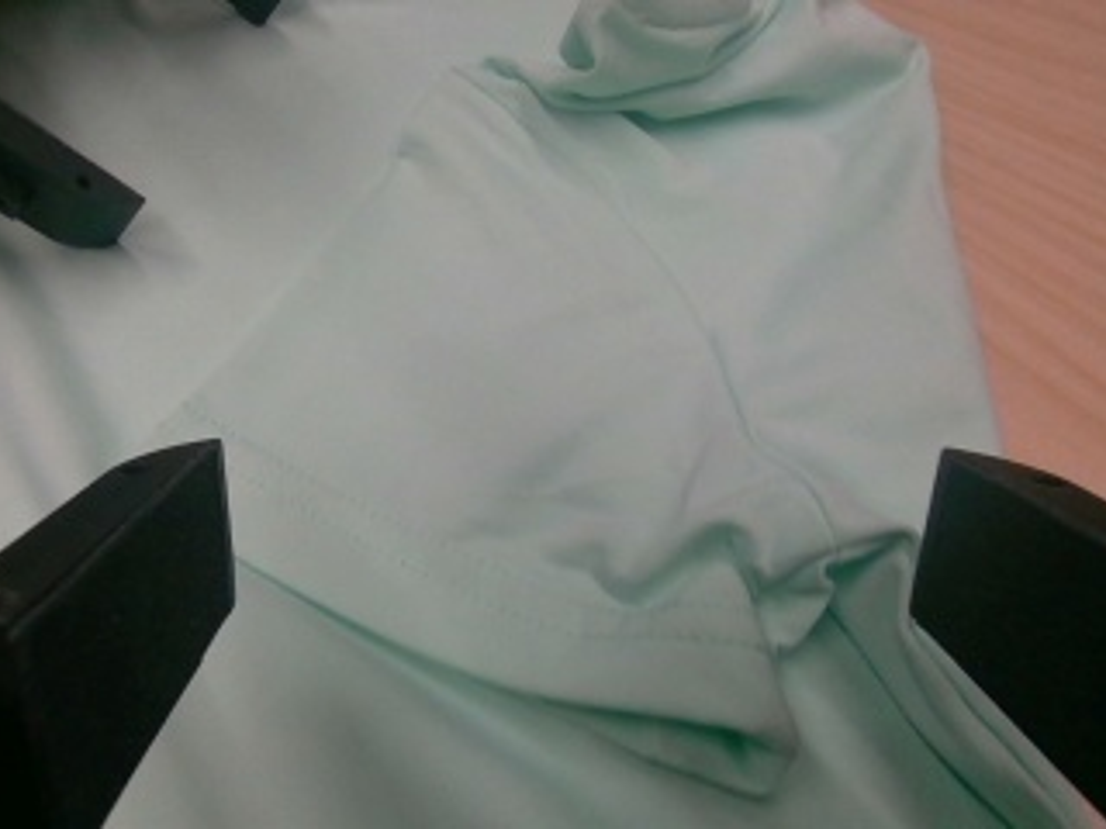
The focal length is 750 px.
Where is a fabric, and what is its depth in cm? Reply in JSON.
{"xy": [603, 388], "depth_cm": 15.1}
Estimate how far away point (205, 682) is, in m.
0.12
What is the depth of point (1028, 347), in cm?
15.2
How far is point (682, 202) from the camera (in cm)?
17.8
